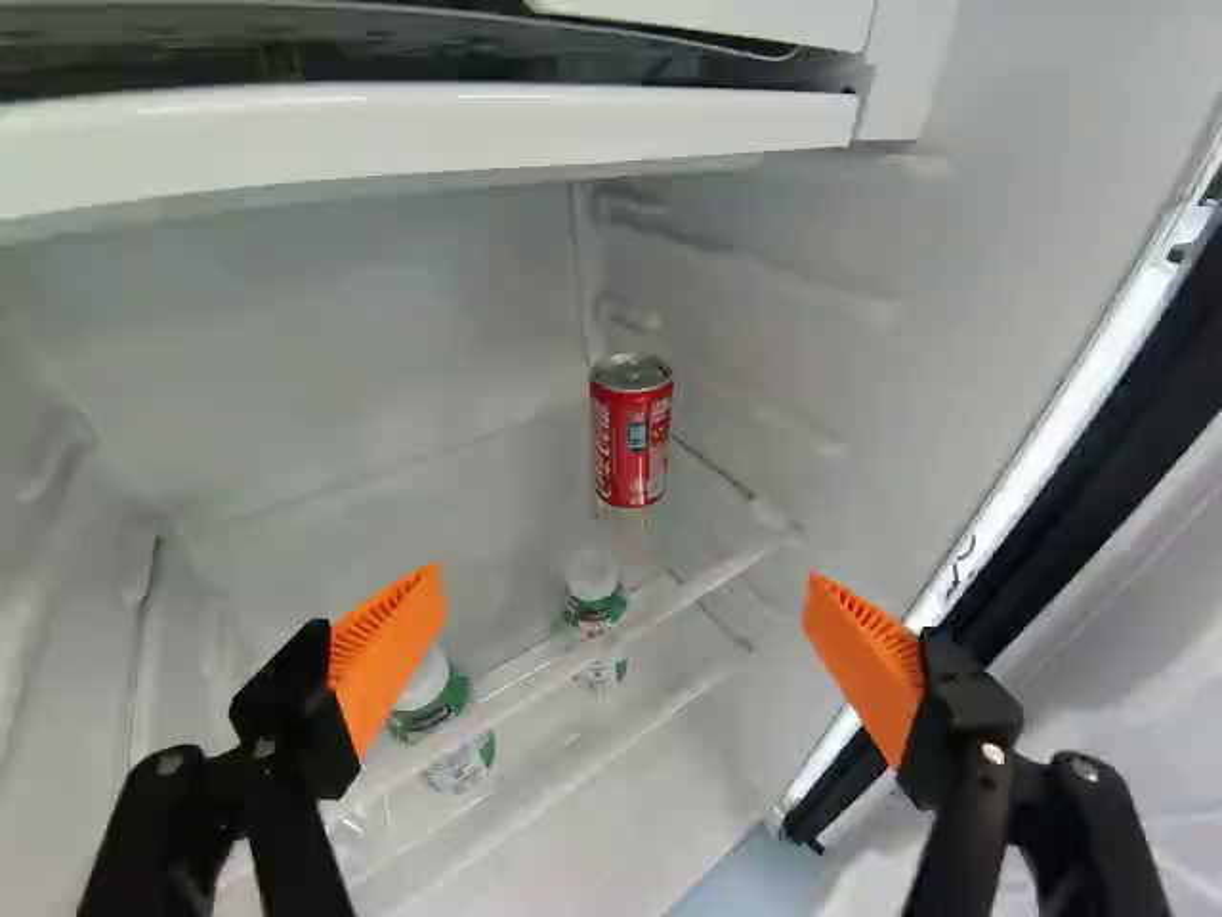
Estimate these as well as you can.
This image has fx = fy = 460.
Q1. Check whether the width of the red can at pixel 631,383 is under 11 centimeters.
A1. yes

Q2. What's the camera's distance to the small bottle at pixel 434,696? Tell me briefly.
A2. The distance between the lens and the small bottle at pixel 434,696 is 27.8 centimeters.

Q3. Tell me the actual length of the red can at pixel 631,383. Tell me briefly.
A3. The longest measurement of the red can at pixel 631,383 is around 11.0 centimeters.

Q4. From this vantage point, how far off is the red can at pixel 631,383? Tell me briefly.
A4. The red can at pixel 631,383 sits 29.5 centimeters from the camera.

